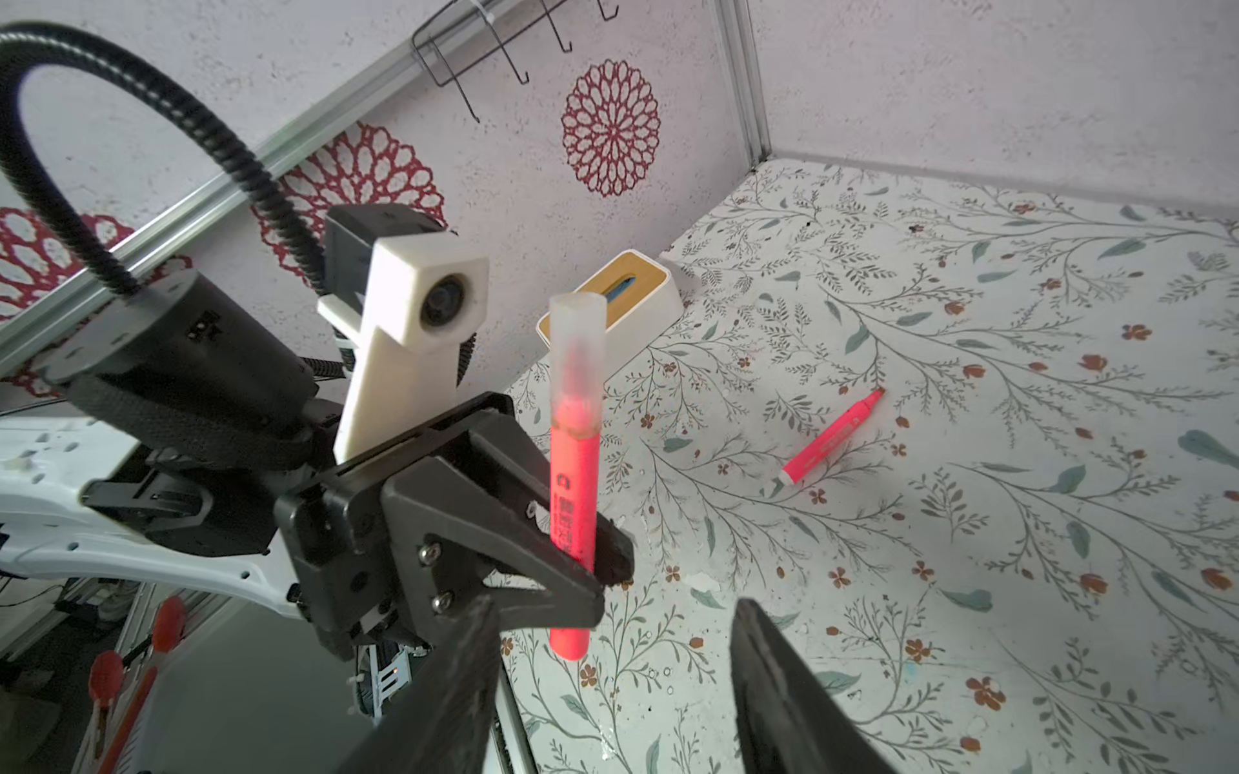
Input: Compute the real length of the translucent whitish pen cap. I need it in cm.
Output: Around 3.6 cm
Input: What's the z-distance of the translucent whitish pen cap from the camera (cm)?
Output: Around 10.9 cm
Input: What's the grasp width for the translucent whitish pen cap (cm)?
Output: Around 1.5 cm
